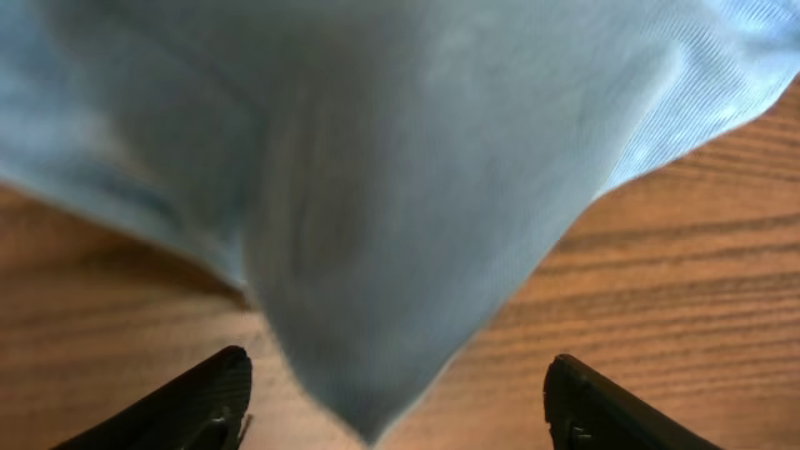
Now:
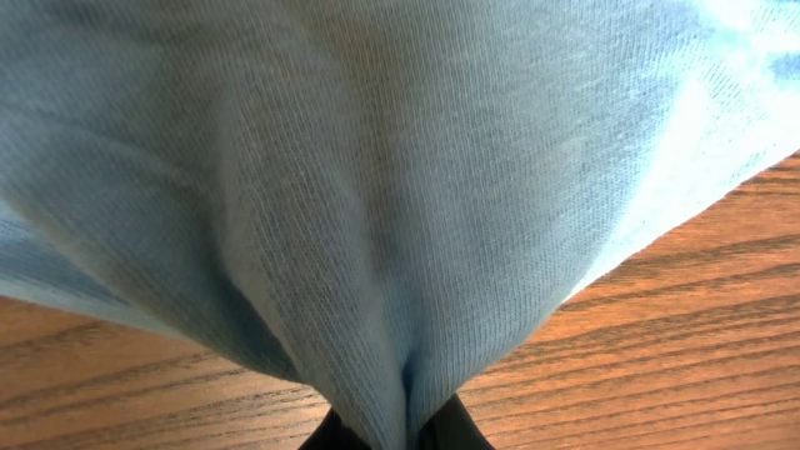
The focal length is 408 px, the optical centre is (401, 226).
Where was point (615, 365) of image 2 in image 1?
[584, 332]
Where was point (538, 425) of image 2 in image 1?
[512, 385]
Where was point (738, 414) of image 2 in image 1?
[688, 387]
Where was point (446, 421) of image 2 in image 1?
on the gripper
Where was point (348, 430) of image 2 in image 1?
on the gripper
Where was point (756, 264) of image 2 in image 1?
[712, 246]
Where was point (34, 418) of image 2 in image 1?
[46, 341]
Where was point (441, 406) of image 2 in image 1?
on the gripper
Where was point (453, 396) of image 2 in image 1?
on the gripper
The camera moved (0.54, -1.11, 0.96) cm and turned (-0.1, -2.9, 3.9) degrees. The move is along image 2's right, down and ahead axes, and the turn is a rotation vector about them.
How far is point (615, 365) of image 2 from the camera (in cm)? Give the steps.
Match in image 1: (584, 332)
Lens distortion: small
Without the rotation = (584, 332) rotated by (0.1, 2.9, -3.9) degrees = (616, 320)
Disparity in y = 320 − 365 = -45 px
Pixels from centre = 320 − 226 = 94 px
Depth = (focal length × move down − pixels from centre × move ahead) / disparity = (408 × (-1.11) − 94 × 0.96) / (-45) = (-452.88 − 90.24) / (-45) = -543.12 / (-45) = 12.1 cm
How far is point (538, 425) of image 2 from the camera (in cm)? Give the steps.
Match in image 1: (512, 385)
Lens distortion: small
Without the rotation = (512, 385) rotated by (0.1, 2.9, -3.9) degrees = (545, 378)
Disparity in y = 378 − 425 = -47 px
Pixels from centre = 378 − 226 = 152 px
Depth = (focal length × move down − pixels from centre × move ahead) / disparity = (408 × (-1.11) − 152 × 0.96) / (-47) = (-452.88 − 145.92) / (-47) = -598.8 / (-47) = 12.7 cm
